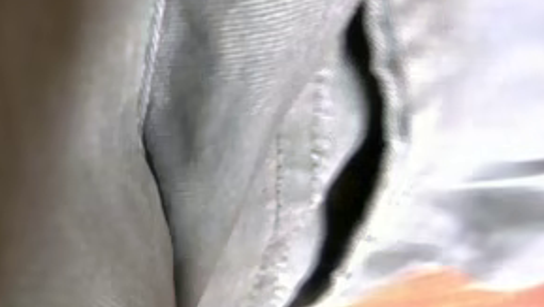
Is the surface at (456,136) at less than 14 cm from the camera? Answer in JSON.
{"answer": false}
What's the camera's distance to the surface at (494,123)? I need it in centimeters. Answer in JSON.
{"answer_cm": 32.5}
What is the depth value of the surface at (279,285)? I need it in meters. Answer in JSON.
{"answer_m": 0.341}
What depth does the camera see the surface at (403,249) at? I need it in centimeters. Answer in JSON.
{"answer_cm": 35.6}
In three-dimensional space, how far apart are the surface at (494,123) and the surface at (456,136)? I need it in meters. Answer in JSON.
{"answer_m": 0.019}
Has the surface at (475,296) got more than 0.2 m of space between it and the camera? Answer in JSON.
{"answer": true}
